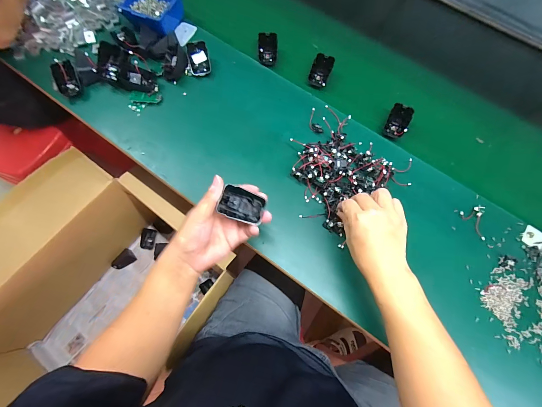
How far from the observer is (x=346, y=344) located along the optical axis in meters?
0.970

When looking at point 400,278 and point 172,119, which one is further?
point 172,119

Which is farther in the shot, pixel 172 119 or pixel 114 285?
pixel 114 285

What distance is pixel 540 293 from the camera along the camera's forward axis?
449mm

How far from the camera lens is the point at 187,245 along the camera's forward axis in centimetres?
35.3

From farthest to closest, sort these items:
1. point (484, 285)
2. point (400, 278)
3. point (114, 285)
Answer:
point (114, 285)
point (484, 285)
point (400, 278)

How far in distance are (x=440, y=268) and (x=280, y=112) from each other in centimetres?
42.6

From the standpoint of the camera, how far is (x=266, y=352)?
0.434 metres

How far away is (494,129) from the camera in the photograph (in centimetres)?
53.8

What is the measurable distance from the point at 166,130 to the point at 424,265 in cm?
56.5

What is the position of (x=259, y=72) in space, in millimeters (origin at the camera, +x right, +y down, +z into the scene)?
(-25, -285, 560)

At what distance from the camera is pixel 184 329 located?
0.525 m

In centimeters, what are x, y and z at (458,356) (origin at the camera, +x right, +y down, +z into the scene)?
(22.2, 18.1, 30.5)

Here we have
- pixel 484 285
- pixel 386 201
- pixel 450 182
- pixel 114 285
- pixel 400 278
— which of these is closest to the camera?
pixel 400 278

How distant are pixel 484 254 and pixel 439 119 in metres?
0.282

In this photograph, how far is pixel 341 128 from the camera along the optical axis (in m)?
0.535

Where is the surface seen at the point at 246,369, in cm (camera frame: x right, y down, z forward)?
(-3.3, 22.9, 35.6)

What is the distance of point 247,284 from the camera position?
0.584 metres

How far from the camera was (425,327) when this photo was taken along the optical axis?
32.1cm

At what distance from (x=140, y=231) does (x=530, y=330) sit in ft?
3.133

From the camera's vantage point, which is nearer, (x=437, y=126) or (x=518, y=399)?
(x=518, y=399)

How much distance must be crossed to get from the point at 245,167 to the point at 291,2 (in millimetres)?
491

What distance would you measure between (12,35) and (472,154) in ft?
3.324
